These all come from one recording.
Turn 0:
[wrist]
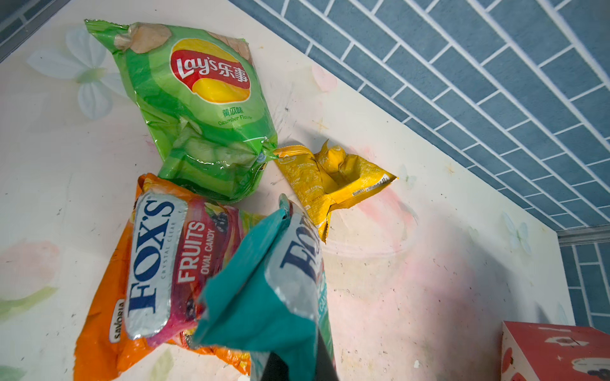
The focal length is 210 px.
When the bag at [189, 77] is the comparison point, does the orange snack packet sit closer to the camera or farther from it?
closer
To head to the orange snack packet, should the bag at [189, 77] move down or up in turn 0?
down
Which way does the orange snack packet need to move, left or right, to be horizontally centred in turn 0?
right
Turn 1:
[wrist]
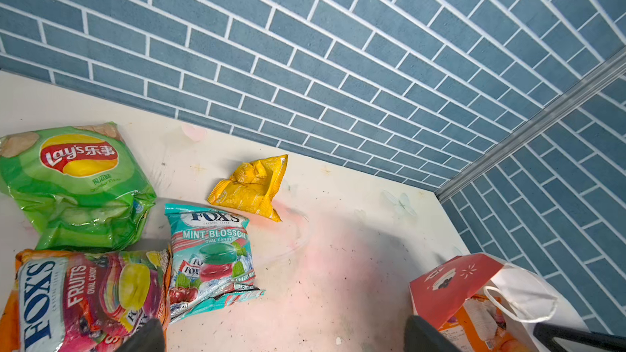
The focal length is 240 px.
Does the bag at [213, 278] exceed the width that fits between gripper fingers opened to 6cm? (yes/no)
Yes
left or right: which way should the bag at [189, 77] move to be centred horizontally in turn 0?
right
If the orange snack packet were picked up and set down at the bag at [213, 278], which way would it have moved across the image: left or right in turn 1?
right
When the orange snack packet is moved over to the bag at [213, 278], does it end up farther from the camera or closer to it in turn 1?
farther
